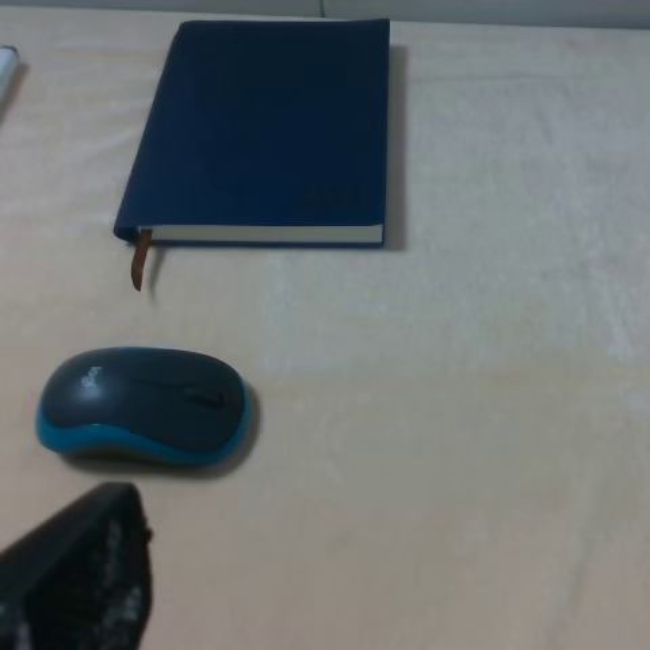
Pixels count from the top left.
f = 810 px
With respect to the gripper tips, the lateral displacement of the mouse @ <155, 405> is 13.0 cm left.
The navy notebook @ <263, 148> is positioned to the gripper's left.
